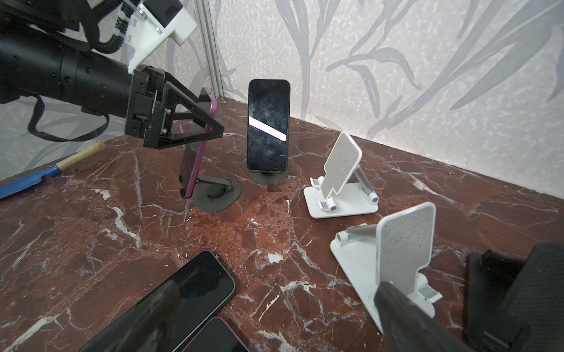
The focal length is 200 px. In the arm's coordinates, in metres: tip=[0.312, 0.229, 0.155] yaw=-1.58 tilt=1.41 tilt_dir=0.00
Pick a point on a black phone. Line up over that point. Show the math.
Black phone: pixel (268, 125)
Spot straight below the gripper: below the image
Offset right in the image ≈ -0.018 m
Offset up in the image ≈ 0.278 m
Image right, in the arm's axes = (cos(yaw), sin(yaw)) = (cos(-1.58), sin(-1.58)) = (-0.009, -1.000)
Image up, in the arm's axes = (-sin(yaw), cos(yaw)) = (1.000, -0.009)
Move = offset right × image right + offset up × image up = -0.018 × (-0.009, -1.000) + 0.278 × (1.000, -0.009) = (0.278, 0.015) m
Goal = tip + move = (0.312, 0.229) + (0.278, 0.015) = (0.590, 0.244) m
Distance to move = √(0.278² + 0.015²) = 0.278 m
Already lined up (within 0.02 m)? 0.278 ≥ 0.02, so no
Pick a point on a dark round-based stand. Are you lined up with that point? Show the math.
Dark round-based stand: pixel (217, 191)
Spot straight below the gripper: below the image
Offset right in the image ≈ -0.111 m
Offset up in the image ≈ 0.224 m
Image right, in the arm's axes = (cos(yaw), sin(yaw)) = (cos(-1.58), sin(-1.58)) = (-0.009, -1.000)
Image up, in the arm's axes = (-sin(yaw), cos(yaw)) = (1.000, -0.009)
Move = offset right × image right + offset up × image up = -0.111 × (-0.009, -1.000) + 0.224 × (1.000, -0.009) = (0.225, 0.109) m
Goal = tip + move = (0.312, 0.229) + (0.225, 0.109) = (0.537, 0.338) m
Distance to move = √(0.225² + 0.109²) = 0.250 m
Lined up (within 0.02 m)? 0.250 ≥ 0.02, so no
